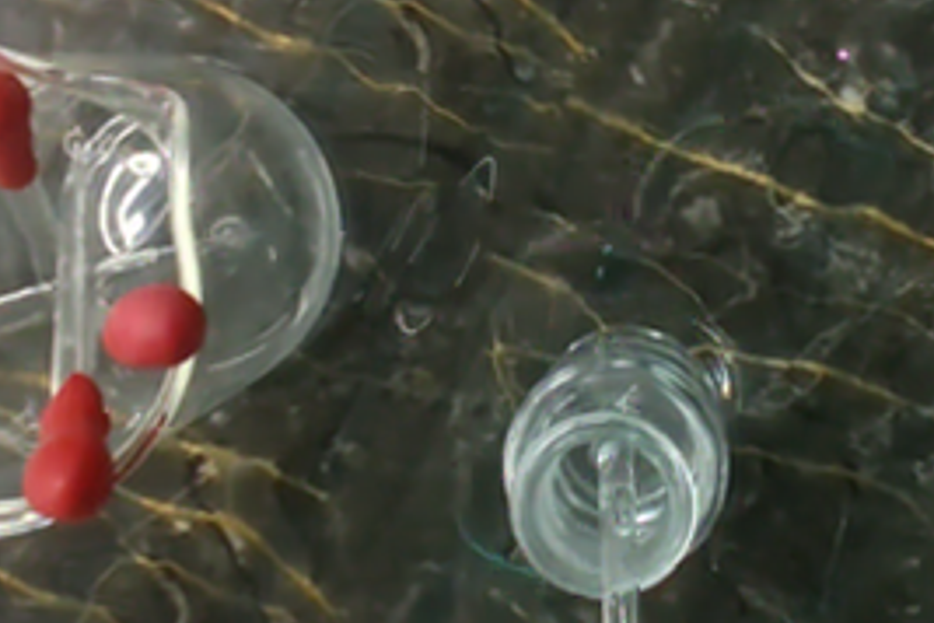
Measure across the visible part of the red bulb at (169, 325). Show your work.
Physical size ≈ 1.5 cm
Opposite edges: (106, 325), (204, 325)
Apparent size = 204 - 106 = 98 px
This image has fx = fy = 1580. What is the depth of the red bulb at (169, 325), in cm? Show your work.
Depth = focal length * physical size / apparent size = 1580 * 1.5 / 98 = 24.2 cm
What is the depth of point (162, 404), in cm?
26.2
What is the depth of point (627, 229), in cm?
36.6
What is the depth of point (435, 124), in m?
0.37
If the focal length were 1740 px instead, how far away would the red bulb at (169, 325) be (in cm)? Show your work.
Depth = focal length * physical size / apparent size = 1740 * 1.5 / 98 = 26.6 cm
